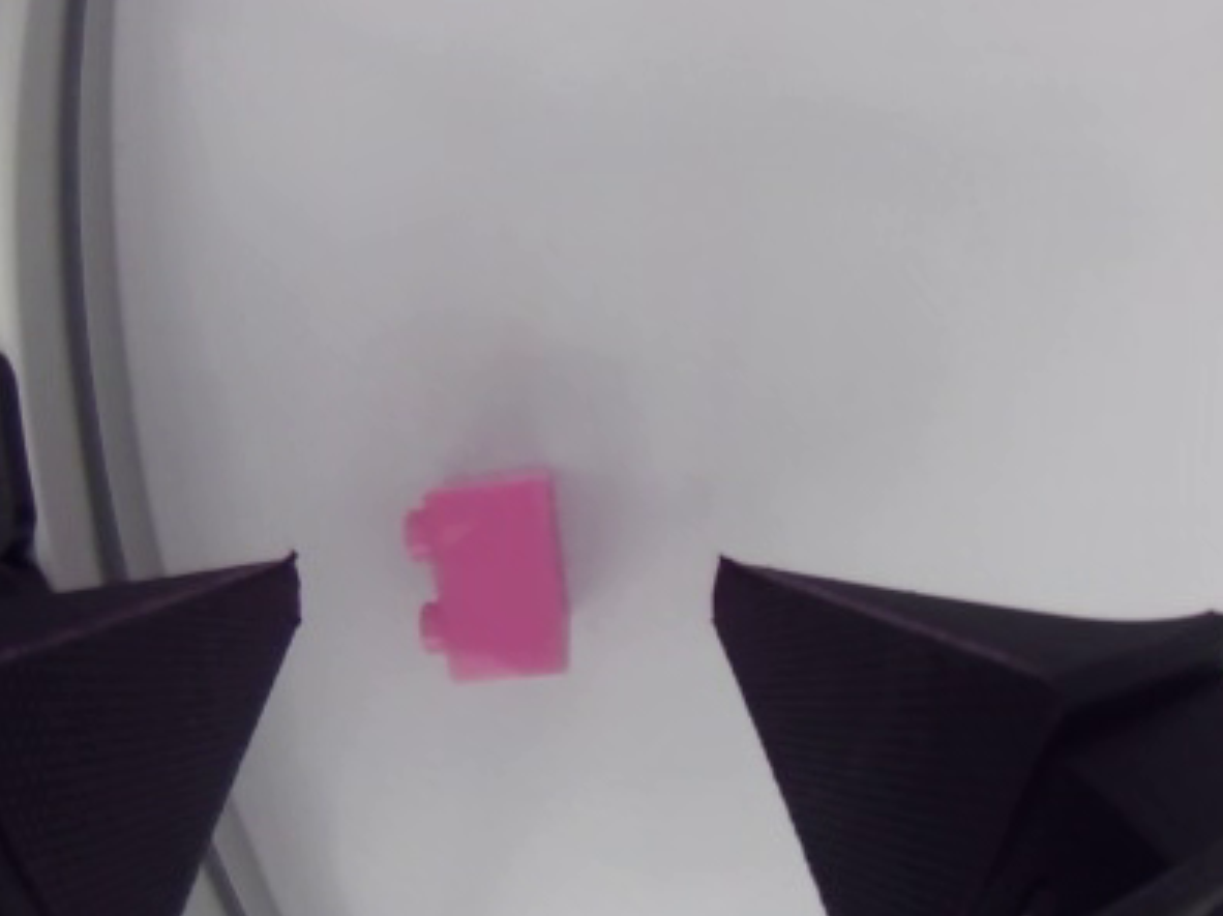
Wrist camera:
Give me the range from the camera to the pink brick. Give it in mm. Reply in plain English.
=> Somewhere near 107 mm.
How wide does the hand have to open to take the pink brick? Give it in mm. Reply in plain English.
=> Around 20 mm, I'd say.
